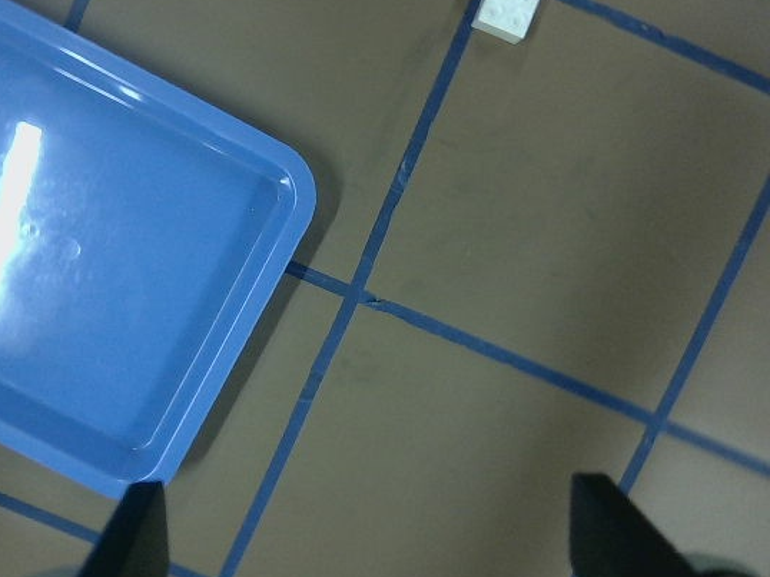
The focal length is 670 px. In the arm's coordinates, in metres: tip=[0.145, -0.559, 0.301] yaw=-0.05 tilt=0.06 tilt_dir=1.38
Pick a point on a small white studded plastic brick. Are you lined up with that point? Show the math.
Small white studded plastic brick: pixel (510, 2)
Going straight down, the gripper lands at: (330, 314)
Offset right in the image ≈ 0.118 m
Offset up in the image ≈ 0.202 m
Image right, in the arm's axes = (cos(yaw), sin(yaw)) = (cos(-0.05), sin(-0.05)) = (0.999, -0.050)
Image up, in the arm's axes = (-sin(yaw), cos(yaw)) = (0.050, 0.999)
Move = offset right · image right + offset up · image up = 0.118 · (0.999, -0.050) + 0.202 · (0.050, 0.999) = (0.128, 0.196) m
Goal = tip + move = (0.145, -0.559) + (0.128, 0.196) = (0.273, -0.363) m
Distance to move = √(0.128² + 0.196²) = 0.234 m
Lined up (within 0.02 m)? 0.234 ≥ 0.02, so no
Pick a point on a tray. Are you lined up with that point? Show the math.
Tray: pixel (78, 238)
Going straight down, the gripper lands at: (330, 314)
Offset right in the image ≈ -0.173 m
Offset up in the image ≈ 0.057 m
Image right, in the arm's axes = (cos(yaw), sin(yaw)) = (cos(-0.05), sin(-0.05)) = (0.999, -0.050)
Image up, in the arm's axes = (-sin(yaw), cos(yaw)) = (0.050, 0.999)
Move = offset right · image right + offset up · image up = -0.173 · (0.999, -0.050) + 0.057 · (0.050, 0.999) = (-0.170, 0.066) m
Goal = tip + move = (0.145, -0.559) + (-0.170, 0.066) = (-0.025, -0.493) m
Distance to move = √((-0.170)² + 0.066²) = 0.182 m
Lined up (within 0.02 m)? 0.182 ≥ 0.02, so no
